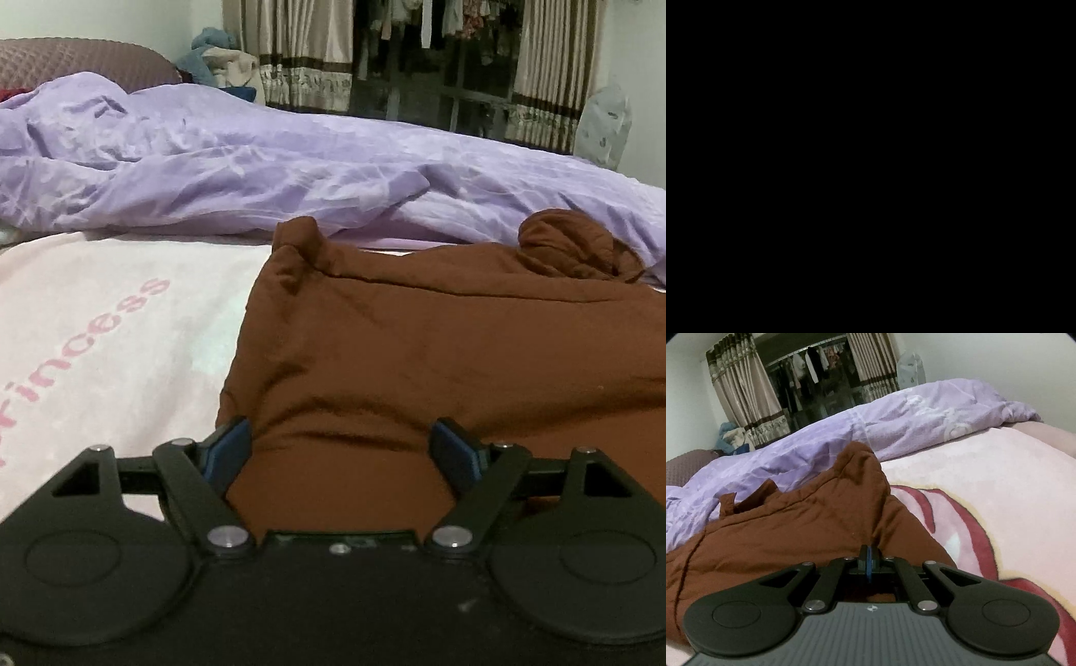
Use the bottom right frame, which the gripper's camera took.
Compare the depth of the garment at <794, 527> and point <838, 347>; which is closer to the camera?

the garment at <794, 527>

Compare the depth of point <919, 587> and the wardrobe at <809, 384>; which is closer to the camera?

point <919, 587>

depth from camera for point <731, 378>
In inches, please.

63.3 in

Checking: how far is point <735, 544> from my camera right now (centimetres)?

16.2 cm

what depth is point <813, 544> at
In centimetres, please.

15.9 cm

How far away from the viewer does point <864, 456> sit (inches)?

8.1 in

